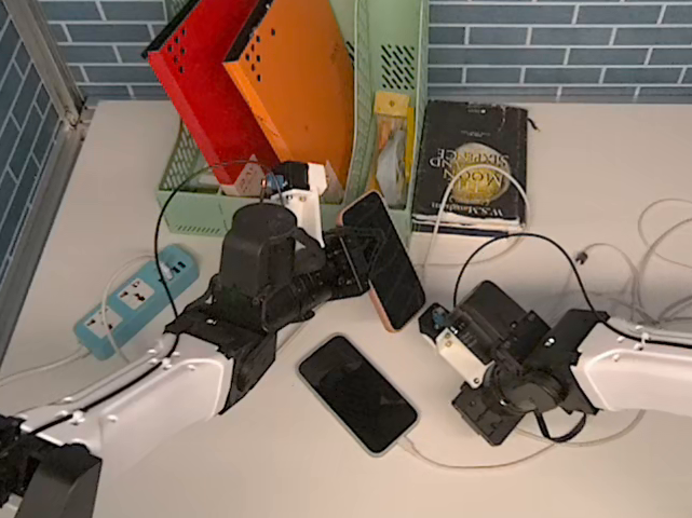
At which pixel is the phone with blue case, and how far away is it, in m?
(375, 411), 0.911 m
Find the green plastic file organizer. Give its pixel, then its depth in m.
(190, 190), 1.117 m
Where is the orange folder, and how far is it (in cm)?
(289, 58), 89.5 cm
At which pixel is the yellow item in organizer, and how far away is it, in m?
(394, 117), 1.188 m
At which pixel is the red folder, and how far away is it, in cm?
(188, 58), 88.7 cm
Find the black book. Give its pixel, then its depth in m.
(472, 181), 1.102 m
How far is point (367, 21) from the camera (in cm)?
108.0
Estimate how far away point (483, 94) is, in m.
1.272
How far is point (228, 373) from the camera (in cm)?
62.8
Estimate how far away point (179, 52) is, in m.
0.885
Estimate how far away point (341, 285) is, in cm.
78.7
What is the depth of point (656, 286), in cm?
103.8
